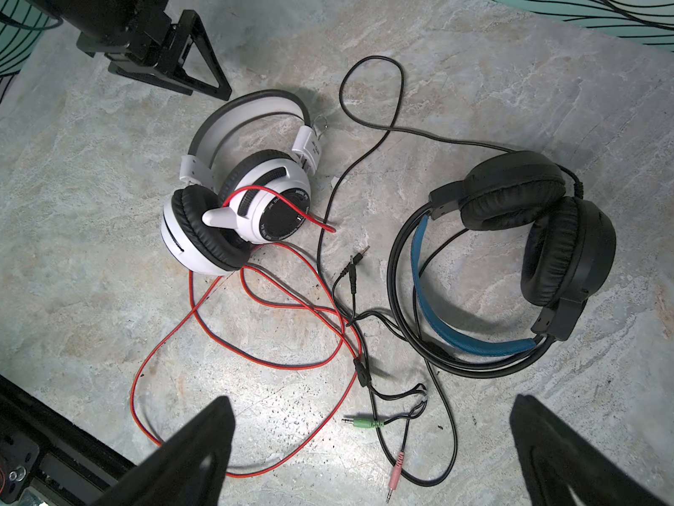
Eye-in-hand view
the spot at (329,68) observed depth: 405 millimetres
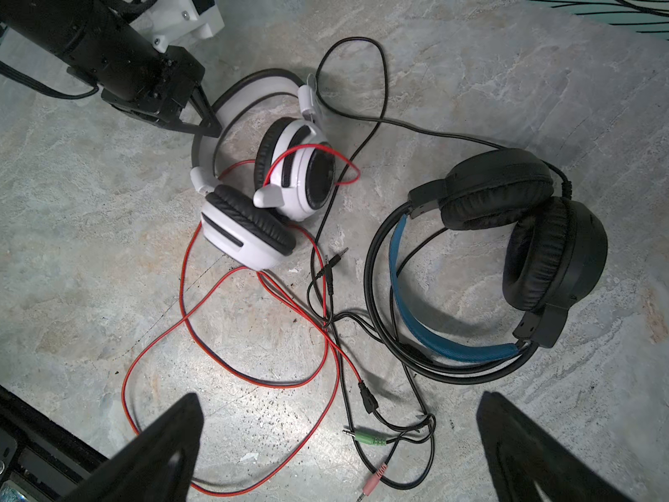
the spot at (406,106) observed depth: 358 millimetres
